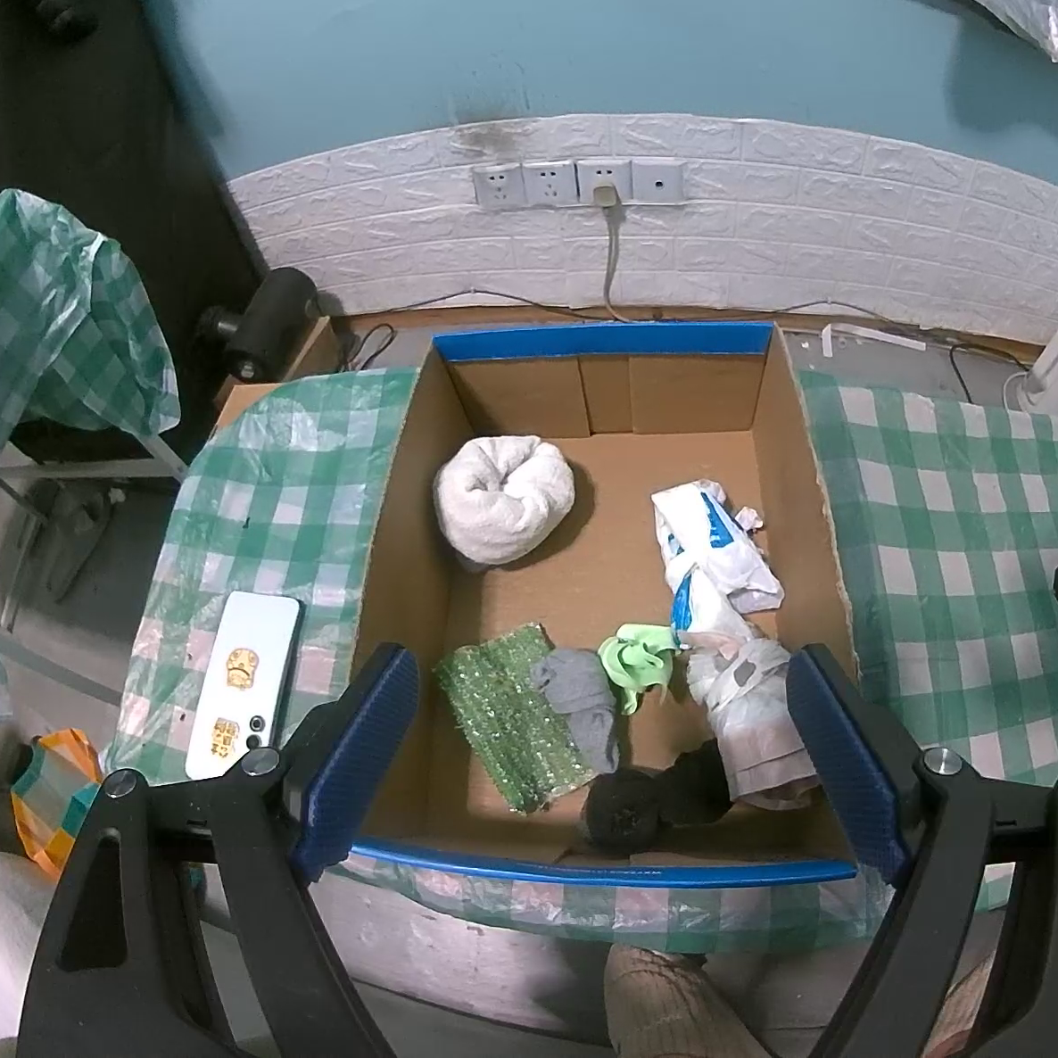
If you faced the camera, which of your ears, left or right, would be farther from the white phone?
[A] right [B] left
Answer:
B
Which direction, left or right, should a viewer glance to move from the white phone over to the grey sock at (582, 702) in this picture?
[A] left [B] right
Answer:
B
